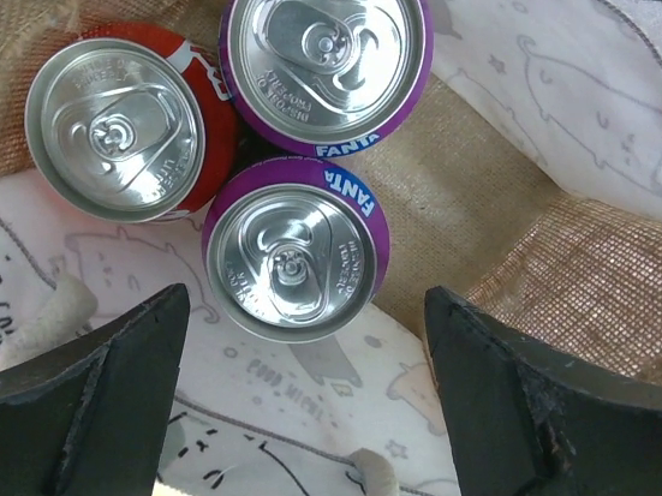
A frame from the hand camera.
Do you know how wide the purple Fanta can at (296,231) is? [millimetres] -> It's about 60mm across.
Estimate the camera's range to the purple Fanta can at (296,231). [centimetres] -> Looks like 14.5cm.
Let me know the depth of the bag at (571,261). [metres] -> Its depth is about 0.193m.
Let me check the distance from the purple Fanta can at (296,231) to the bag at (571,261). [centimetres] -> approx 12.3cm
